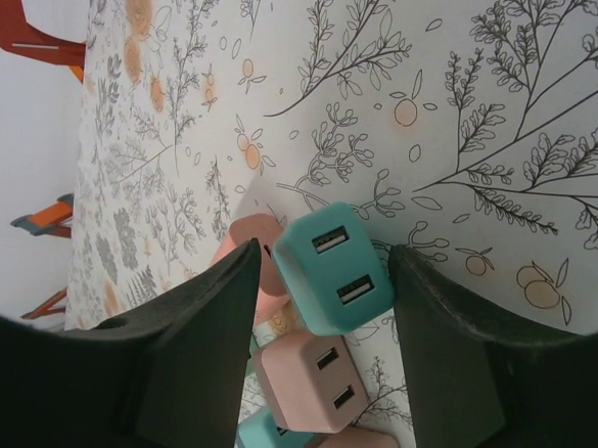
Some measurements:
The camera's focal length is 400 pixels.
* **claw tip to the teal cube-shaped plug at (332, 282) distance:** 0.021 m.
